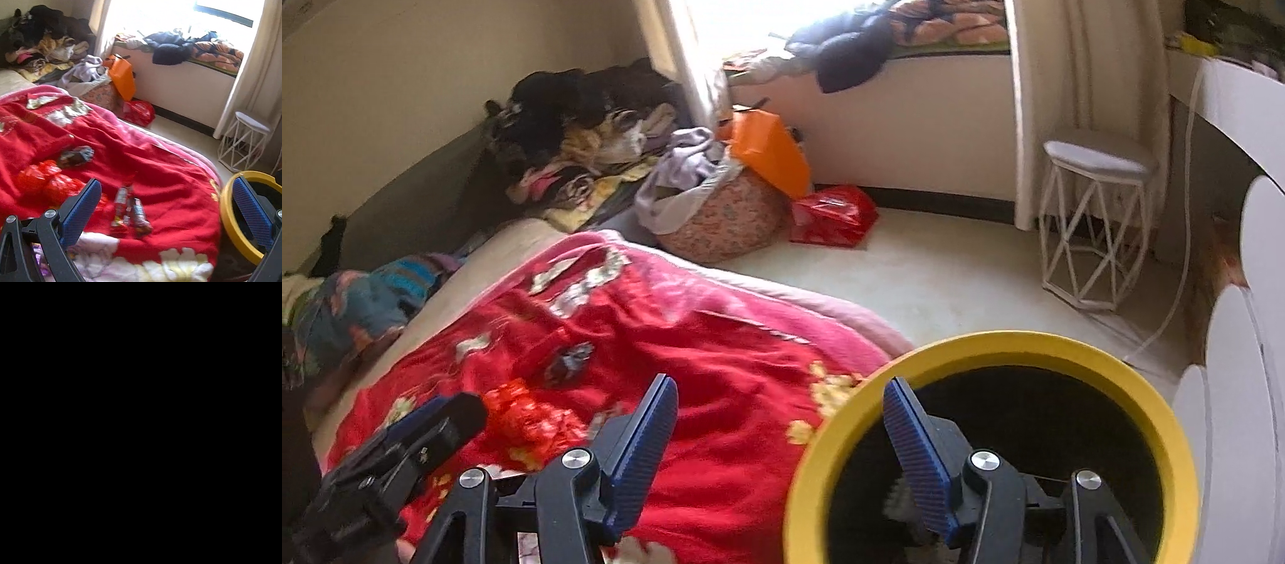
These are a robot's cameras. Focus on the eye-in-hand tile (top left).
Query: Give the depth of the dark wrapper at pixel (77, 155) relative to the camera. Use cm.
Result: approx. 28.9 cm
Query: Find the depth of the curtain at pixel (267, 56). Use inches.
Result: approx. 33.6 in
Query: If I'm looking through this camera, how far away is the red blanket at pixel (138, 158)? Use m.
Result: approx. 0.323 m
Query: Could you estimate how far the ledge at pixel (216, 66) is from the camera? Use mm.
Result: approx. 1213 mm
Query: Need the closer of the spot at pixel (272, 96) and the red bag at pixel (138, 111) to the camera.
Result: the spot at pixel (272, 96)
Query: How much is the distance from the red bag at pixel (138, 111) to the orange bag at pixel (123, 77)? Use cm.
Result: approx. 35.9 cm
